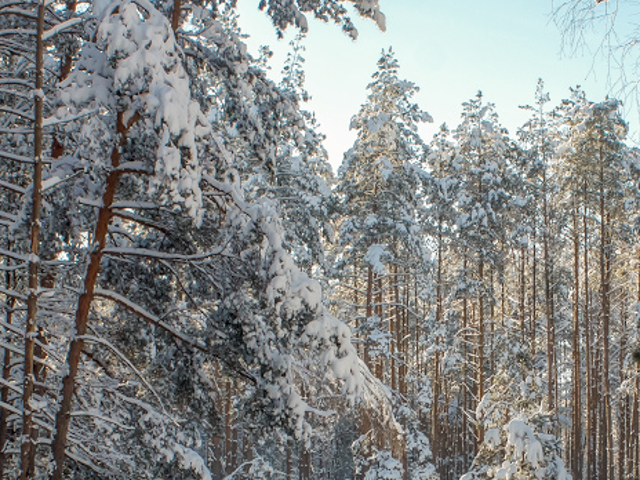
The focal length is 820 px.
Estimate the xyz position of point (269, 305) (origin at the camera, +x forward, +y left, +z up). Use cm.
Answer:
(1061, 58, -84)

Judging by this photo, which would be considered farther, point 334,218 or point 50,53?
point 334,218

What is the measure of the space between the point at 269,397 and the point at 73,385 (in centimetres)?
244

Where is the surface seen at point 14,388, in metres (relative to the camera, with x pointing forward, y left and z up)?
(11.43, 3.83, -1.96)

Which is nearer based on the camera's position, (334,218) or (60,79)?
(60,79)

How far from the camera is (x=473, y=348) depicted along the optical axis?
33.3 metres

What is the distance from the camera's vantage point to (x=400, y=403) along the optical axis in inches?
741

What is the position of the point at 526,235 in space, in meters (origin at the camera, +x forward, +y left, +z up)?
(33.78, -8.69, 0.23)

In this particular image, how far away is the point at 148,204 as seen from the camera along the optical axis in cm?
1181

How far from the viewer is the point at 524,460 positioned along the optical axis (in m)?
18.3

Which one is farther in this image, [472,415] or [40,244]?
[472,415]

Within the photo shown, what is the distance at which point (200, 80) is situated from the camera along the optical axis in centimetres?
1380

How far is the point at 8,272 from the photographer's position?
14768mm

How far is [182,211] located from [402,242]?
20322 millimetres

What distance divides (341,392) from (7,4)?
6.80 metres

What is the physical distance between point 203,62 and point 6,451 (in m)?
6.74

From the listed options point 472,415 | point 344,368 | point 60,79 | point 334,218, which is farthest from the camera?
point 334,218

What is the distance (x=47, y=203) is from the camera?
1270cm

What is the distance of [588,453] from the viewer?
2856cm

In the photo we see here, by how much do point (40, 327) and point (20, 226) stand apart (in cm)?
155

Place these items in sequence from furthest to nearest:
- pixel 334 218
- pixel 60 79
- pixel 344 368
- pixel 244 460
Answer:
pixel 244 460 > pixel 334 218 > pixel 60 79 > pixel 344 368

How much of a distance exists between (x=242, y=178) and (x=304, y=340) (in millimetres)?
2959

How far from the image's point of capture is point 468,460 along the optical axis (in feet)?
119
